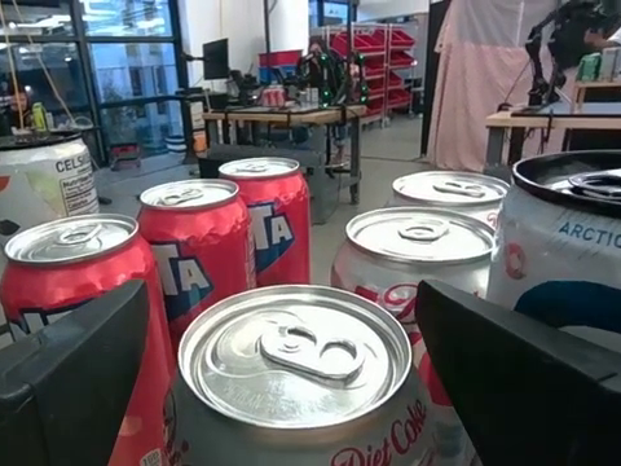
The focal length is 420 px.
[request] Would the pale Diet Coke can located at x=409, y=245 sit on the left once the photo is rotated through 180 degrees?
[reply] Yes
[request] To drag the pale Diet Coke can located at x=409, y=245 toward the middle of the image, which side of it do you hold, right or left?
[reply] Left
